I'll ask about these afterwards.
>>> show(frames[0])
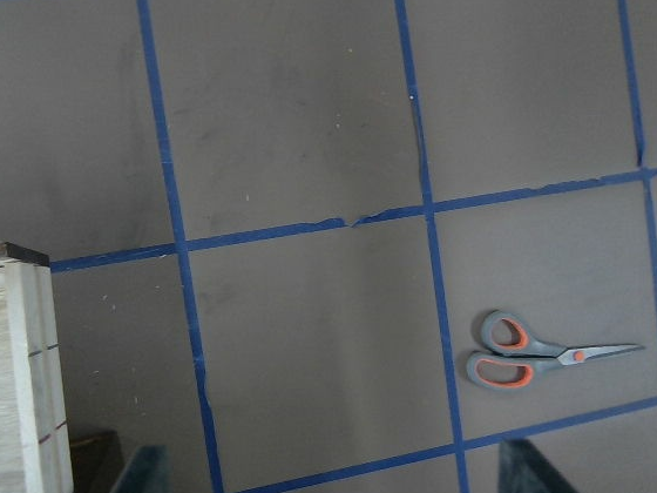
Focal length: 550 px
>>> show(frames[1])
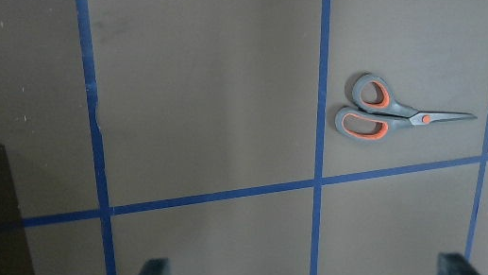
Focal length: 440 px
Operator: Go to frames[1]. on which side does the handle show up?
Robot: right
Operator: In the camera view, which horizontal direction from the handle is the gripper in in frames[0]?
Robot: left
